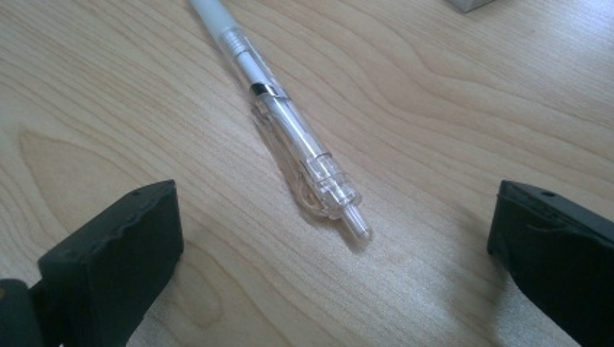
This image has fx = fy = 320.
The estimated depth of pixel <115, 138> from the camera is 115 mm.
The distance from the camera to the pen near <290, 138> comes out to 105 mm.
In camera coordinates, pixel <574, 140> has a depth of 113 mm.
